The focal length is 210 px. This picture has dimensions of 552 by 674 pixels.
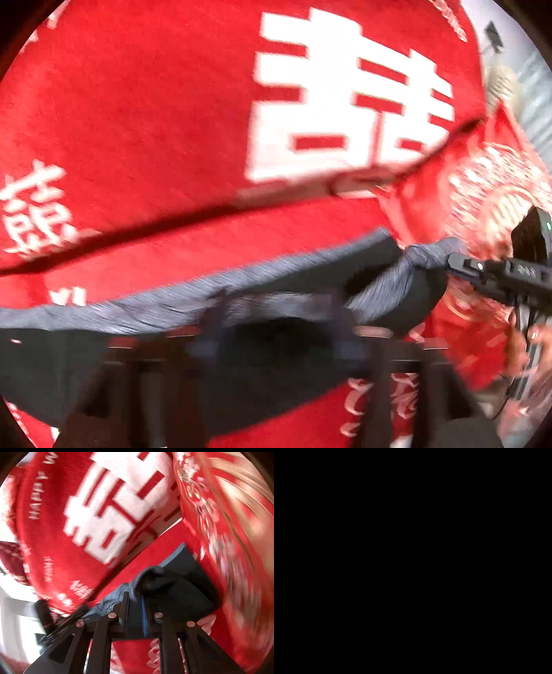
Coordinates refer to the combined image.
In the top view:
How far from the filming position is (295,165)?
26.0cm

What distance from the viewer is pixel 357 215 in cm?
38.1

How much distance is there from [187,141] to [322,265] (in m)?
0.236

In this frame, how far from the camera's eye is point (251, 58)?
148mm

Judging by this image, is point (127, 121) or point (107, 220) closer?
point (127, 121)

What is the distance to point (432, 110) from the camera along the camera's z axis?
256 mm

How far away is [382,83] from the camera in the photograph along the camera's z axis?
207mm

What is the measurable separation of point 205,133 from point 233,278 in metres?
0.177

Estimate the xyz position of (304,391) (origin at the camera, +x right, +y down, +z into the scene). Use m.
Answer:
(0.031, 0.188, 0.205)

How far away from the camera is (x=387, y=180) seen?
37.1 centimetres

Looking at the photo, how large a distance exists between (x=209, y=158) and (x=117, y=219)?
127mm

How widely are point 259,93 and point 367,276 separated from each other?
28.8cm

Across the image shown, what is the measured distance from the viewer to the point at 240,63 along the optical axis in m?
0.149

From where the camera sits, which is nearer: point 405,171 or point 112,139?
point 112,139

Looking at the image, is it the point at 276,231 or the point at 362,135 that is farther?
the point at 276,231

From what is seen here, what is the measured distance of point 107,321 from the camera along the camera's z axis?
0.192 meters

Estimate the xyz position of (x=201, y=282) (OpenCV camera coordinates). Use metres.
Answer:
(-0.098, 0.061, 0.257)
